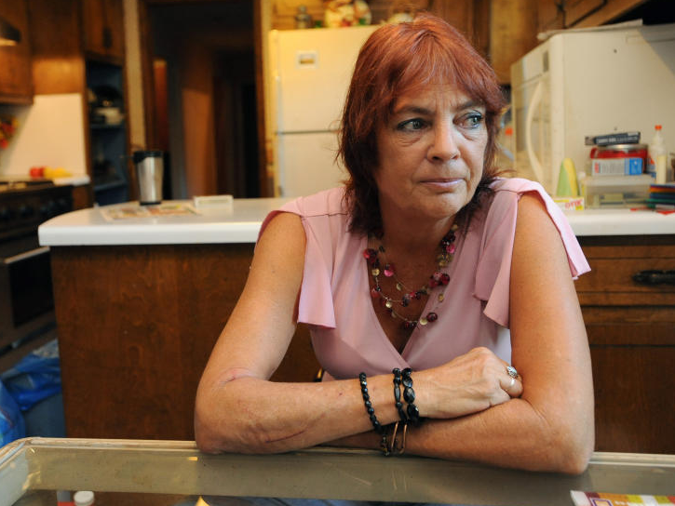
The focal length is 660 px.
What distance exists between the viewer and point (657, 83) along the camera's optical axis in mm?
2228

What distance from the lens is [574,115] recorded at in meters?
2.29

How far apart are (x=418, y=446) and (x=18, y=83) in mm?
4420

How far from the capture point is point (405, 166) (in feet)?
3.54

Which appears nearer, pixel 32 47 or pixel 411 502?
pixel 411 502

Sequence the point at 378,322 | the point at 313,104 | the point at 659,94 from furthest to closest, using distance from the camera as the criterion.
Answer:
1. the point at 313,104
2. the point at 659,94
3. the point at 378,322

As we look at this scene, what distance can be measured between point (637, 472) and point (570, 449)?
3.2 inches

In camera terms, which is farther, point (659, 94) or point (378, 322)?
point (659, 94)

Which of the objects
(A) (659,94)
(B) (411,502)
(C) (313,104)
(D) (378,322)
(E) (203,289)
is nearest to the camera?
(B) (411,502)

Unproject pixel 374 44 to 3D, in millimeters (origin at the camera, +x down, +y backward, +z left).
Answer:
(-350, -1097, -62)

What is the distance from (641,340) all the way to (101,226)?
1.44 m

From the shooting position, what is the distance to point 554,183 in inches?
91.8

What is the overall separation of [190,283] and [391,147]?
2.93 ft

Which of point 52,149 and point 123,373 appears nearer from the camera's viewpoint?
point 123,373

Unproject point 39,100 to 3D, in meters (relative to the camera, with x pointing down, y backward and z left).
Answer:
(-1.10, -4.63, 2.15)

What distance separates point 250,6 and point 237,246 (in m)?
5.48

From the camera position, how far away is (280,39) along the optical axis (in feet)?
13.8

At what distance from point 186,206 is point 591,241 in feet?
4.17

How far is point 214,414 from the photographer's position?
3.06ft

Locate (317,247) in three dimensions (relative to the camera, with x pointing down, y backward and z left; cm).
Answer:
(-1, -121, 4)

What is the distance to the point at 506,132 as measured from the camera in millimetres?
3581

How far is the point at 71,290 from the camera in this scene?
1.79 m

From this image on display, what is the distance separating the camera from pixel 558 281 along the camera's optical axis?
3.47ft
